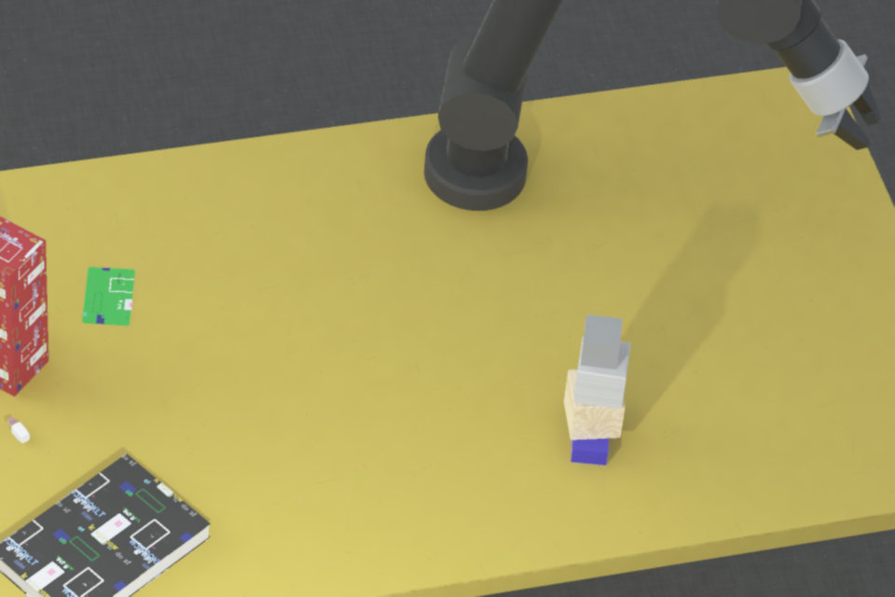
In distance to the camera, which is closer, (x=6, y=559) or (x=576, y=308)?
(x=6, y=559)

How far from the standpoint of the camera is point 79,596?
3819 mm

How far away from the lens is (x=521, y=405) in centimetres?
406.5

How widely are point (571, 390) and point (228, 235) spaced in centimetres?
47.8

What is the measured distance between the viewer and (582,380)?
3.94 meters

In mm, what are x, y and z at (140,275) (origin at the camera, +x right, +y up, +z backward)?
(-351, 26, -4158)

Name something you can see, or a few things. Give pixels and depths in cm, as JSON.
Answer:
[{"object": "card", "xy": [108, 296], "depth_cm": 413.3}, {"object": "plug", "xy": [19, 430], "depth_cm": 397.7}]

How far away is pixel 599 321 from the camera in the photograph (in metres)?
3.93

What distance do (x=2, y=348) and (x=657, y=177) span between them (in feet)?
2.74

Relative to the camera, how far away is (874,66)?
5.66 metres

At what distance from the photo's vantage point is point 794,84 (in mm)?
4105

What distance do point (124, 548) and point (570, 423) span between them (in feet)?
1.69

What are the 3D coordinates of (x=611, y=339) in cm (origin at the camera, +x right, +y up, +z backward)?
(17.6, -4.4, -391.3)

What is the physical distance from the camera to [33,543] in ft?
12.67

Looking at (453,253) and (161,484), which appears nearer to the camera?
(161,484)

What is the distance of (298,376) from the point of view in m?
4.07

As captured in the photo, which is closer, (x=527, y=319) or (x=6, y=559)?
(x=6, y=559)

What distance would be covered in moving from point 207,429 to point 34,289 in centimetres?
24.8
